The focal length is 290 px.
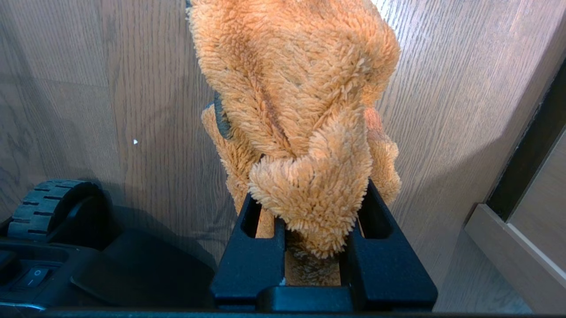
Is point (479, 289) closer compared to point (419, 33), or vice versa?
point (419, 33)

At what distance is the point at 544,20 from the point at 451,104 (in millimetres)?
132

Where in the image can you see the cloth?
(300,111)

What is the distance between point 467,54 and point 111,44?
0.439 metres

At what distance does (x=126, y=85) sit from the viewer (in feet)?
1.211

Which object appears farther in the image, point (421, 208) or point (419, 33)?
point (421, 208)

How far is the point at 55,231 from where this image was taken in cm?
36.1

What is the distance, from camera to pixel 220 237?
0.467 m

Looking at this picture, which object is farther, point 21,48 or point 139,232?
point 139,232

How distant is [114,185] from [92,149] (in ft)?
0.205

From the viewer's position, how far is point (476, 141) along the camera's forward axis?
0.393 meters

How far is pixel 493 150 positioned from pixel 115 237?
60.8cm

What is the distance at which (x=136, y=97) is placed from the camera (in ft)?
1.231

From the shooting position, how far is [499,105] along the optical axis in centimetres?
37.3

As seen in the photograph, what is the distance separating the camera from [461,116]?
0.379 m

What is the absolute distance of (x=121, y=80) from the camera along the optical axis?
36.7 centimetres

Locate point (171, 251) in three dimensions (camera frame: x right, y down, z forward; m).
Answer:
(-0.184, 0.149, 0.463)

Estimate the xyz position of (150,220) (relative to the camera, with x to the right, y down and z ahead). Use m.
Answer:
(-0.218, 0.098, 0.459)
